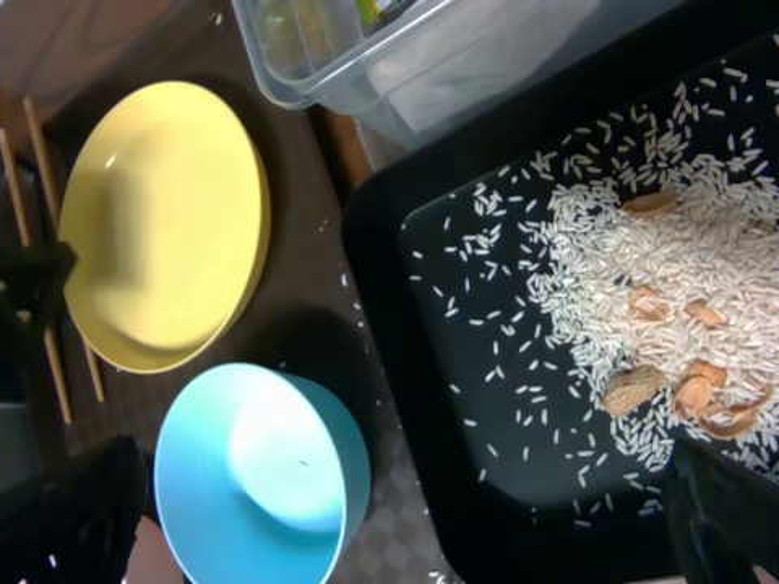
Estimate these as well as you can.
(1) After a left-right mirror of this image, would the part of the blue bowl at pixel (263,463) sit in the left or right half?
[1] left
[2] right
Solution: [2] right
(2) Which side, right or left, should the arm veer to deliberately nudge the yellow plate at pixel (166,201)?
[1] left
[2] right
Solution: [1] left
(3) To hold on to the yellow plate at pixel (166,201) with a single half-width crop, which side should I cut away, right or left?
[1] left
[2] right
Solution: [2] right
